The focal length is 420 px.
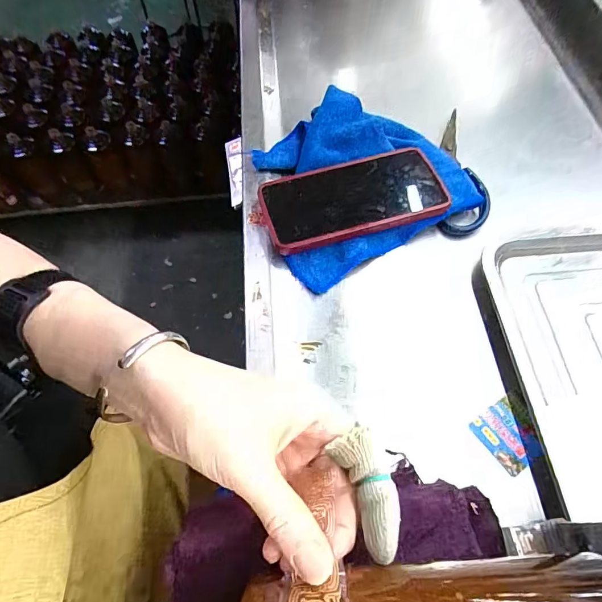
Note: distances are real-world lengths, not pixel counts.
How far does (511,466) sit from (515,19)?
0.98 metres

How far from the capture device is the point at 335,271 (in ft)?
1.21

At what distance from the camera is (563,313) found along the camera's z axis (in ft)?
1.17

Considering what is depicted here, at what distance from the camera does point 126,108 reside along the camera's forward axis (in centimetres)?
109.0

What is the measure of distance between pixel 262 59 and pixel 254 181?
1.301ft

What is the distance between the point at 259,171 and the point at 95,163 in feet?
3.08

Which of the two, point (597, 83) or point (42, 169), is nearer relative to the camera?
point (597, 83)

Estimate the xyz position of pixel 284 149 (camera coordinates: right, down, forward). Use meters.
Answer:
(-0.017, -0.155, 0.427)

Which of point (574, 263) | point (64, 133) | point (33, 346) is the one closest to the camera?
point (33, 346)

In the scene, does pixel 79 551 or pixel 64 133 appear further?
pixel 64 133

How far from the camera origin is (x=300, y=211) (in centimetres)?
38.1

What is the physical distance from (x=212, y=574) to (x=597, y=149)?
54.8cm

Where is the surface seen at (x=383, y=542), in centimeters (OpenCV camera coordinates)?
(3.8, 11.2, 19.4)

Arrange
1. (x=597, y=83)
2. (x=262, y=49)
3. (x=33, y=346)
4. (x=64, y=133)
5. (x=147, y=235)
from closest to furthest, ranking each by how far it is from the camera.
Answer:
(x=33, y=346) < (x=597, y=83) < (x=262, y=49) < (x=64, y=133) < (x=147, y=235)

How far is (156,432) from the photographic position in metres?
0.21

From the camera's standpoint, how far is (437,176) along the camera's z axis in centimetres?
40.0

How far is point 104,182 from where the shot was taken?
1.20 meters

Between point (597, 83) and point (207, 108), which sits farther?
point (207, 108)

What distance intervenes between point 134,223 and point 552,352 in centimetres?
114.4

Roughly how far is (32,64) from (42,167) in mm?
316

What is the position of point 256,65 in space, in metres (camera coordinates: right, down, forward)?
(-0.076, -0.404, 0.714)

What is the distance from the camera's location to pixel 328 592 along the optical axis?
7.03 inches

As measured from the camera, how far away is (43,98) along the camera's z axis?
1.13m
